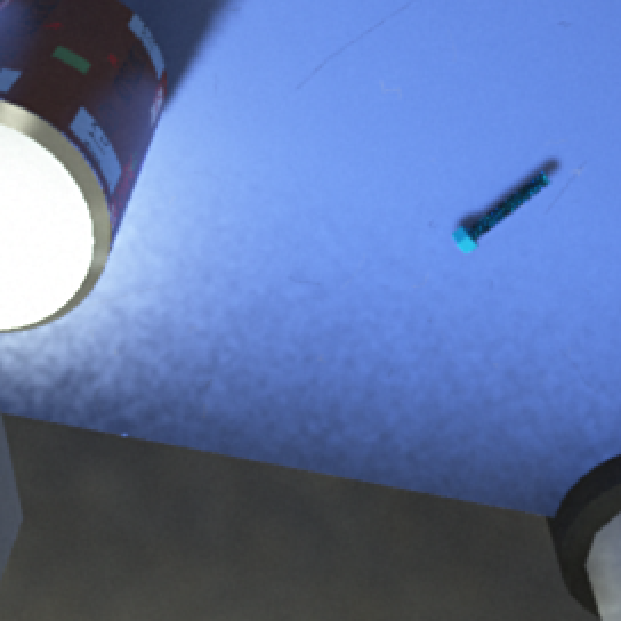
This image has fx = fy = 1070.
- What's the distance between the bolt near (498, 213) and the can near (10, 160), in cm?
= 19.3
- I'm trying to figure out if the can near (10, 160) or the bolt near (498, 213) is closer to the camera. Which?
= can
- Give an estimate of the distance between the spot at pixel (446, 581) and the spot at pixel (238, 549). Use cm.
= 13.3
- Compared with the spot at pixel (58, 183), is the spot at pixel (23, 578) closer to the camera? Reply YES or NO.
= NO
- The spot at pixel (254, 382) or the spot at pixel (446, 581): which one is nearer the camera?
= spot at pixel (254, 382)
- I want to know how far the spot at pixel (323, 156) is from the spot at pixel (23, 578). Use cm.
= 33.3
- What is the distance between the camera and the spot at pixel (238, 549), in cm?
= 65.0
